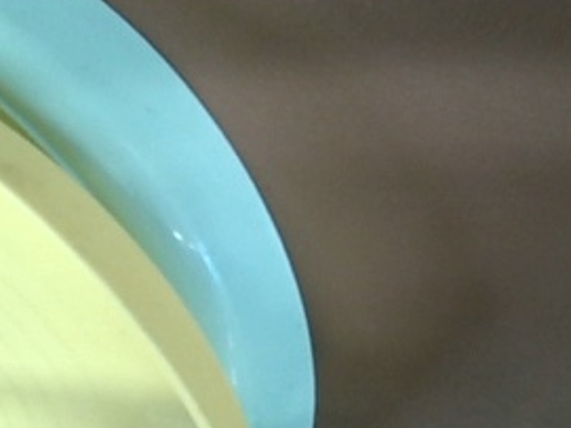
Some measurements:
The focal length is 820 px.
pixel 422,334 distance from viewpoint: 6.0 inches
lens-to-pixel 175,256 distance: 5.7 inches
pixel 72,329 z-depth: 6.1 inches
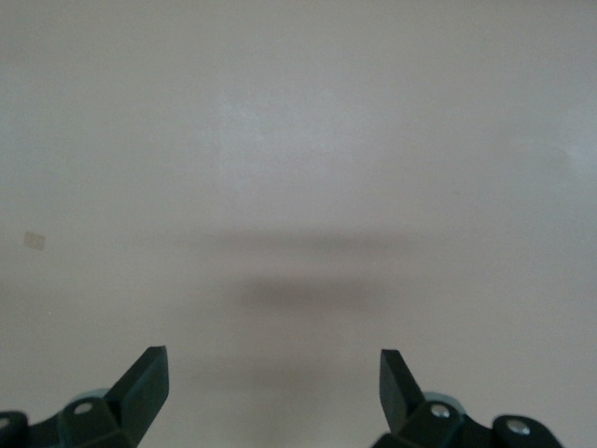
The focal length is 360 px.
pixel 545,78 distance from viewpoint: 21.5 inches
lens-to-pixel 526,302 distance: 23.3 inches
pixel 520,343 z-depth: 23.7 inches
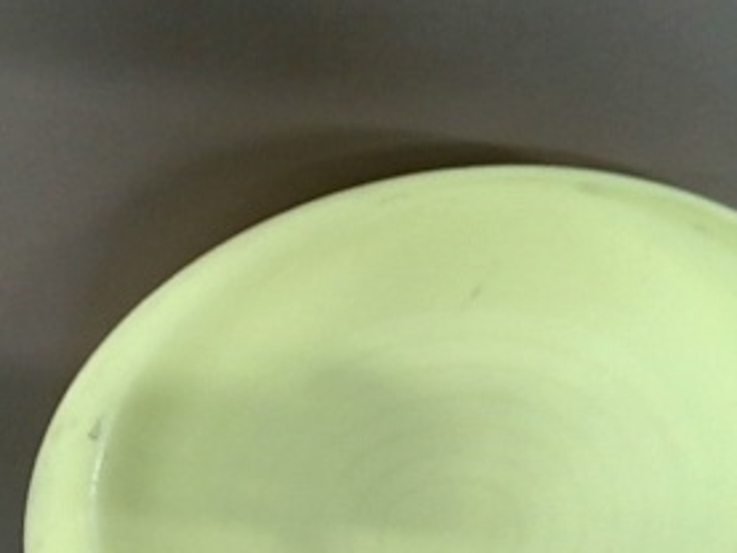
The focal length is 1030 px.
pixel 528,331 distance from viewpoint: 8.2 inches
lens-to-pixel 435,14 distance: 7.3 inches
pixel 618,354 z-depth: 8.4 inches
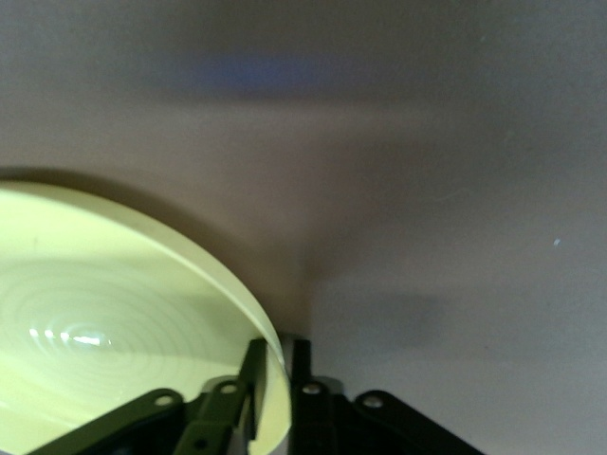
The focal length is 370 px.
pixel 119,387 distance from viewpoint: 6.9 inches
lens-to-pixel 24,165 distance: 4.8 inches
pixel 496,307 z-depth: 5.6 inches
